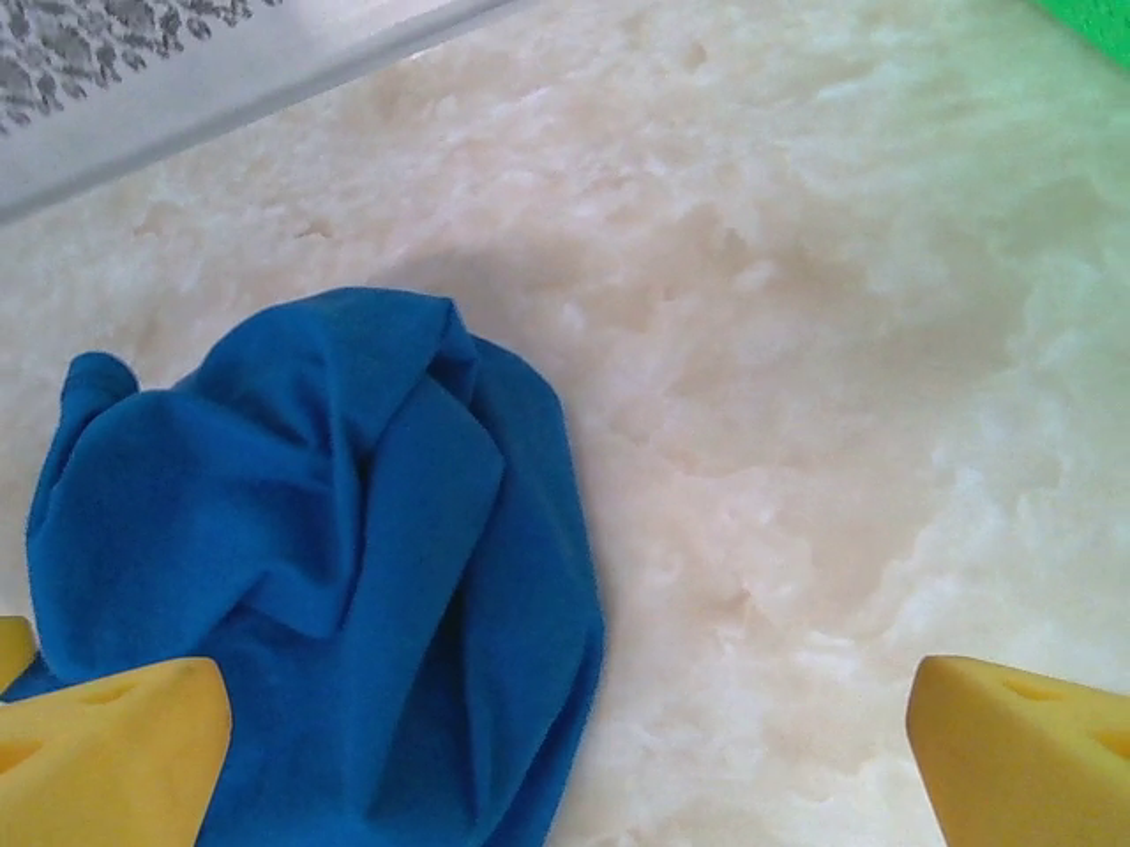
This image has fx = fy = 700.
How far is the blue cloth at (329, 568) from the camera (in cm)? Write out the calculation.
Physical span: about 17.0 cm
Opposite edges: (30, 568), (592, 568)
Apparent span = 592 - 30 = 562 px
Distance = focal length * physical span / apparent span = 700 * 17.0 / 562 = 21.2 cm
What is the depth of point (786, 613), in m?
0.23
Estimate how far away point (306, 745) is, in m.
0.20
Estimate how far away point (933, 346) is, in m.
0.24
